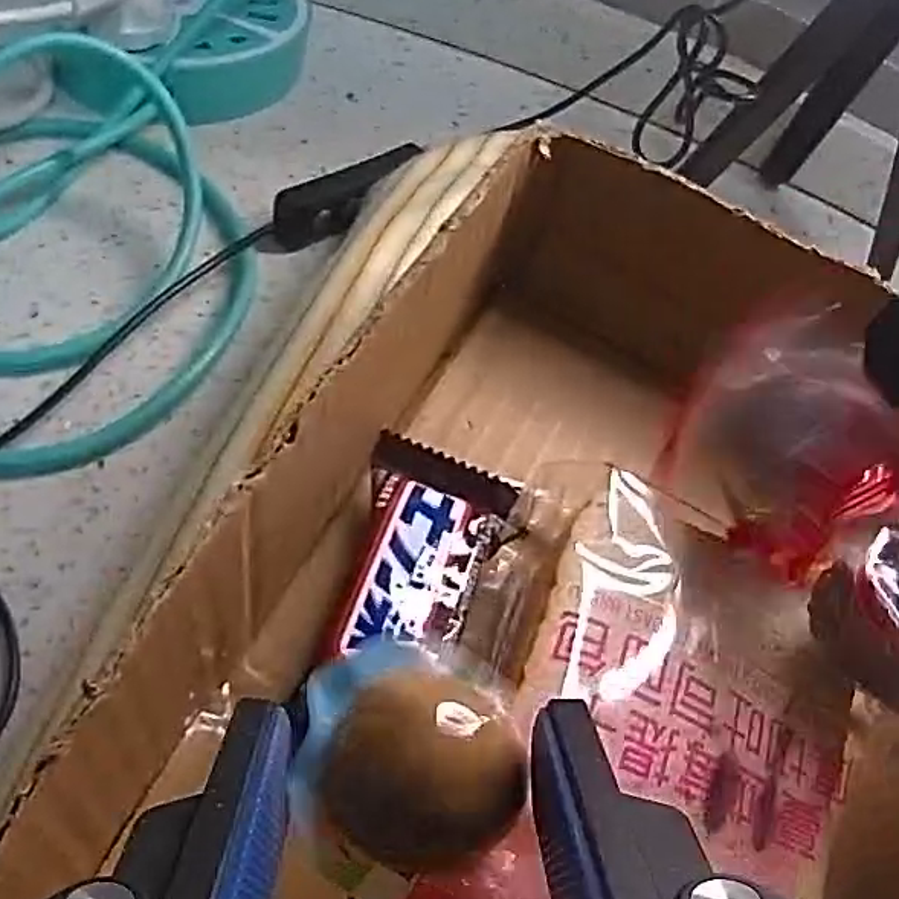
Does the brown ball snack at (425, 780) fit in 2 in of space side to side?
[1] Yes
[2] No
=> 1
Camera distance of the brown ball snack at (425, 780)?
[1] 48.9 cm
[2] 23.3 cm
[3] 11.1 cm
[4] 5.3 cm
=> 3
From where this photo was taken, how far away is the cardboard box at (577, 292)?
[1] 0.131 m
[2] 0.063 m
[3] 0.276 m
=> 3
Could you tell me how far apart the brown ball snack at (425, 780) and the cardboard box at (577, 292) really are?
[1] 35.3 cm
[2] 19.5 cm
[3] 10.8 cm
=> 2
